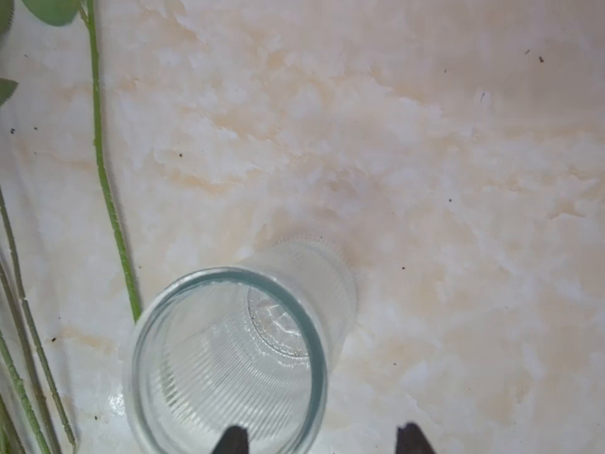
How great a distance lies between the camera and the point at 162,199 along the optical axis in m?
0.348

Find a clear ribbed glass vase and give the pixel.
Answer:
(235,372)

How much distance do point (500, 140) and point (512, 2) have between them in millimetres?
104

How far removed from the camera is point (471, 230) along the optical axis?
1.046ft

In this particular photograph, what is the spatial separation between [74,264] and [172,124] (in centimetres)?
13.4

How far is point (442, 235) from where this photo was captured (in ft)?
1.055

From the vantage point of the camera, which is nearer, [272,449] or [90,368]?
[272,449]

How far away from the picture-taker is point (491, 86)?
0.320 m

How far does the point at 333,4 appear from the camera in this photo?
336mm

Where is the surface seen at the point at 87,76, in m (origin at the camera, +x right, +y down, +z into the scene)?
(-0.181, -0.119, 0.360)

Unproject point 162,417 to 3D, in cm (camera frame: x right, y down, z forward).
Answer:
(-4.6, 5.9, 14.5)

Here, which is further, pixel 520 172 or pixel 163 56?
pixel 163 56

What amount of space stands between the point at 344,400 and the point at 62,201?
10.77 inches

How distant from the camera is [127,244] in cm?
35.1

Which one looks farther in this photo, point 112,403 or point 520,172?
point 112,403

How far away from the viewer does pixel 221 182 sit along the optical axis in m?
0.343

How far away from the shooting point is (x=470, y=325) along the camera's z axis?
12.49 inches

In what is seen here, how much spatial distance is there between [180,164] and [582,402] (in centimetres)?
34.9
